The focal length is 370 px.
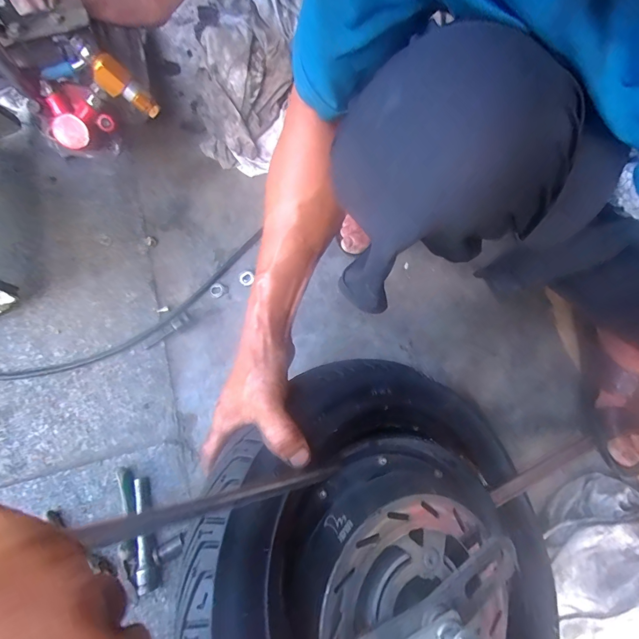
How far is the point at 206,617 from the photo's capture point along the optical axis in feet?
0.773

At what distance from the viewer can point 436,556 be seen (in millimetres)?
303

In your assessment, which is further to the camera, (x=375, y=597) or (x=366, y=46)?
(x=375, y=597)

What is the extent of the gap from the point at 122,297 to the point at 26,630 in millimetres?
540

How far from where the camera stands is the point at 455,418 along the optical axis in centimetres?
41.4

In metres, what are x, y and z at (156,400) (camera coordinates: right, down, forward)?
(-0.228, 0.114, 0.513)

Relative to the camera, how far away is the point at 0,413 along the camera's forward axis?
49.5 cm

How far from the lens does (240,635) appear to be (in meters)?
0.238

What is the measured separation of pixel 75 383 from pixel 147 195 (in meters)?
0.303

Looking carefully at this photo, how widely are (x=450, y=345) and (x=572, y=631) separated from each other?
1.113ft

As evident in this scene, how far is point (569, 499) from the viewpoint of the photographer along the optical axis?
1.500ft

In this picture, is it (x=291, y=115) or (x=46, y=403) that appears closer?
(x=291, y=115)

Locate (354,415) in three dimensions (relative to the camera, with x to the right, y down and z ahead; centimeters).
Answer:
(3.3, 8.9, 34.2)

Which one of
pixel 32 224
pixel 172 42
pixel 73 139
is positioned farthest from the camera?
pixel 172 42

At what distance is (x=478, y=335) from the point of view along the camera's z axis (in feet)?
1.712

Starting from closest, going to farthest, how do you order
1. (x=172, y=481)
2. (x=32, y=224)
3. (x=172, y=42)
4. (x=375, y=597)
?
(x=375, y=597) → (x=172, y=481) → (x=32, y=224) → (x=172, y=42)

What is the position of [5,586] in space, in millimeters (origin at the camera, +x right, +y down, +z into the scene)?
(-64, 54, 75)

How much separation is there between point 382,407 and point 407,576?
0.453 ft

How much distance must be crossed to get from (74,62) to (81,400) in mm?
401

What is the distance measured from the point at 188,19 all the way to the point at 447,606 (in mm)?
885

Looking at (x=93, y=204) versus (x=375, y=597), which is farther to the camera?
(x=93, y=204)

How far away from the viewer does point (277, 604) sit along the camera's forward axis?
0.275 metres

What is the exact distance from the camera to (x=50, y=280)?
543 millimetres
